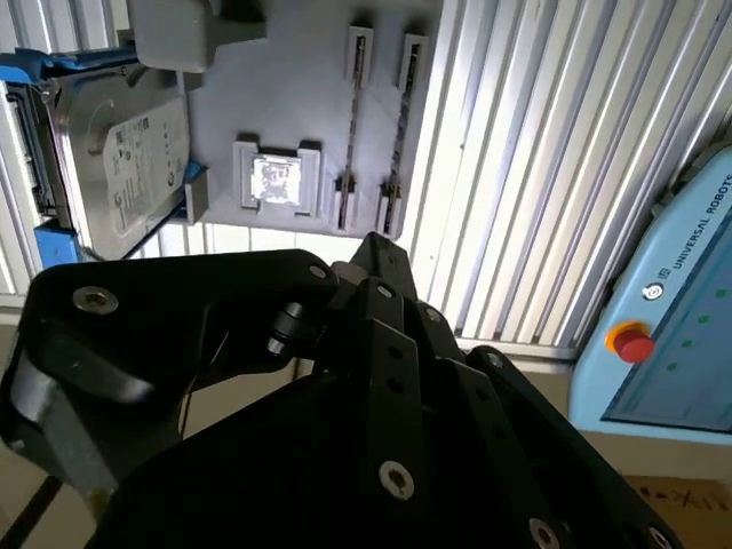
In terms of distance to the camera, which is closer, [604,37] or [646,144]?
[604,37]

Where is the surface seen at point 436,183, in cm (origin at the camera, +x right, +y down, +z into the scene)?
(5.7, -7.3, 36.6)

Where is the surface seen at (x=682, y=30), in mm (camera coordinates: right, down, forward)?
(220, -169, 311)

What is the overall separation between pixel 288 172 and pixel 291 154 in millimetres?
14

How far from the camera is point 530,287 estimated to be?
1.367 feet

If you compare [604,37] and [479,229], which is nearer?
[604,37]

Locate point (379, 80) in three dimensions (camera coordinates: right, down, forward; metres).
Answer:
(0.010, -0.137, 0.319)

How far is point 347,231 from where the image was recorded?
14.81 inches

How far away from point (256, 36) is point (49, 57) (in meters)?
0.137

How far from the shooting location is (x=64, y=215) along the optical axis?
0.697 ft

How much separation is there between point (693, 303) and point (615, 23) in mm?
239

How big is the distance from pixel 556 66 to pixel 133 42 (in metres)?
0.282

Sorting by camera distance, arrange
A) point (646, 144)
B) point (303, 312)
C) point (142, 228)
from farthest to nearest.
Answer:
point (646, 144)
point (142, 228)
point (303, 312)

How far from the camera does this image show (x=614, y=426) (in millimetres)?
460

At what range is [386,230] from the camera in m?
0.357

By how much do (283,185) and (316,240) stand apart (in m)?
0.062

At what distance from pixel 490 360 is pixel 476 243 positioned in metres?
0.291

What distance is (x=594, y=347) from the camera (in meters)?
0.406

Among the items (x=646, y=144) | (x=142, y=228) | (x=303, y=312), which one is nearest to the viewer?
(x=303, y=312)

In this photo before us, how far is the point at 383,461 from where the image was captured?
0.211ft

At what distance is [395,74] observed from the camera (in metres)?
0.317

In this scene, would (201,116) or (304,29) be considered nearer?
(304,29)

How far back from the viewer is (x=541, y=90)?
0.330 metres
